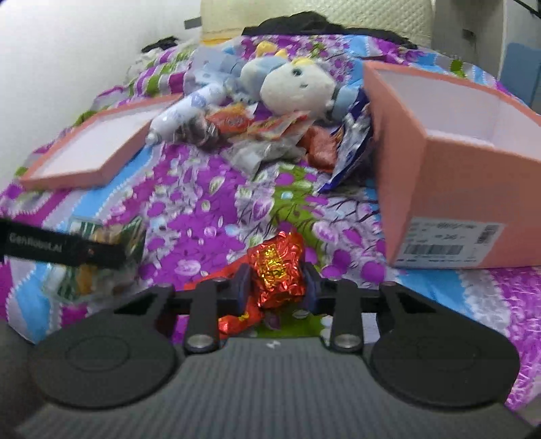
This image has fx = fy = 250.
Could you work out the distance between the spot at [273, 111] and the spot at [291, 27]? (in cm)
66.9 centimetres

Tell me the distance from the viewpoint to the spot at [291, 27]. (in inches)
31.5 inches

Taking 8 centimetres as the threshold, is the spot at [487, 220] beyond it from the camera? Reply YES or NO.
YES

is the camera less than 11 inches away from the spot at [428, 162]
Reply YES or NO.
YES

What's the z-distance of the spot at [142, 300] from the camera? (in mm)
76 millimetres

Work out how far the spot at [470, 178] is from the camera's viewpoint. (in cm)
12.2 centimetres

